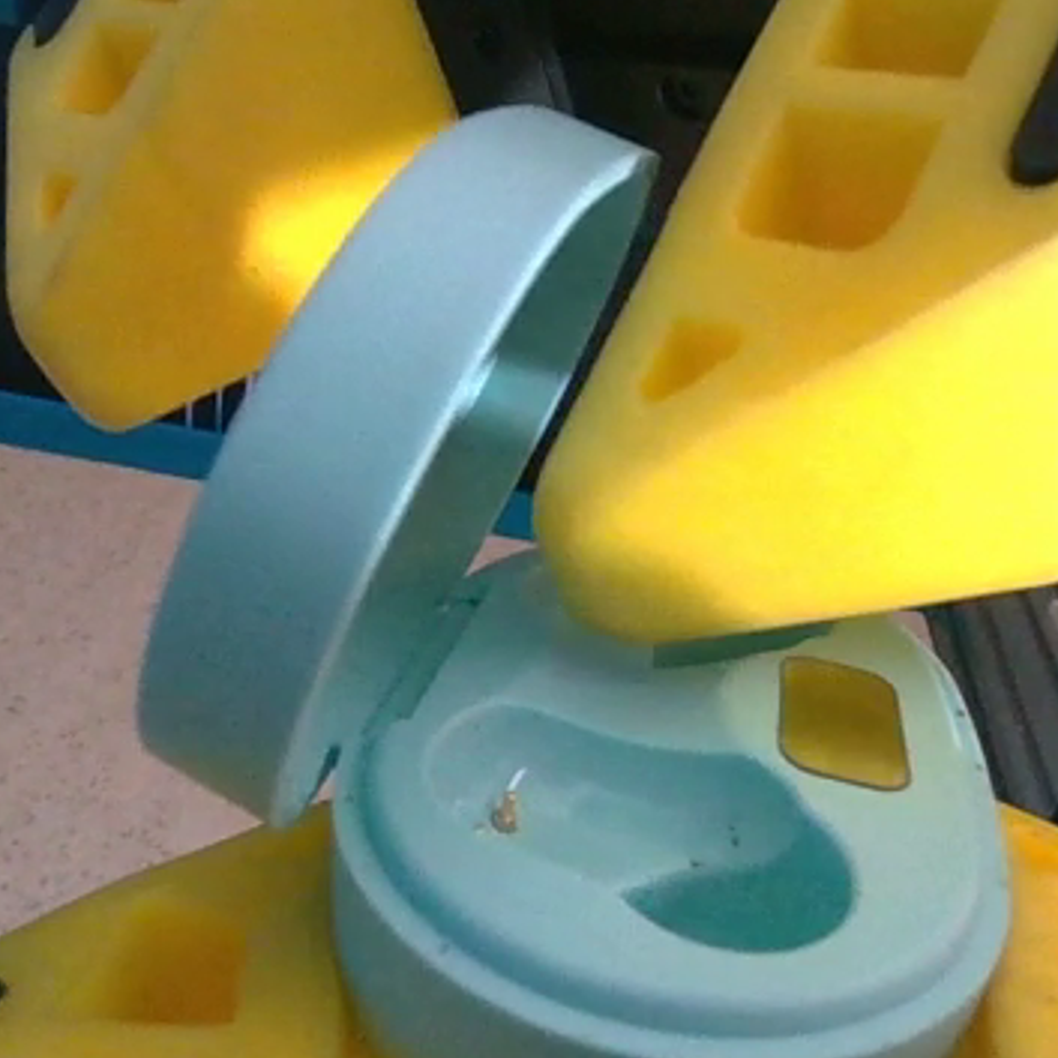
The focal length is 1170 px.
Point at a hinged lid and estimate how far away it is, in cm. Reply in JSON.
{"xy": [385, 436], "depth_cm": 6.1}
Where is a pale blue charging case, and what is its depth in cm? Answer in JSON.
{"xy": [636, 936], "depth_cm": 5.5}
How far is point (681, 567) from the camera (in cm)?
7.1
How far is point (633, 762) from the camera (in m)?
0.066
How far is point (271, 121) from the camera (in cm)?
11.3
